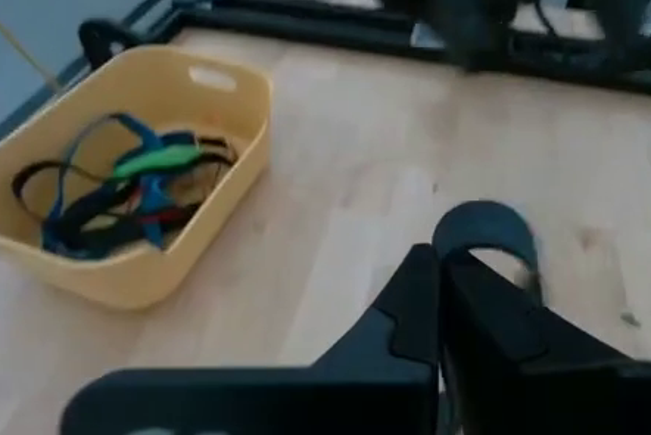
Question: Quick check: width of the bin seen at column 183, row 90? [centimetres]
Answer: ~15.1 cm.

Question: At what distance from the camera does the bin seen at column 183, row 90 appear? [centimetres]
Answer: ~41.3 cm.

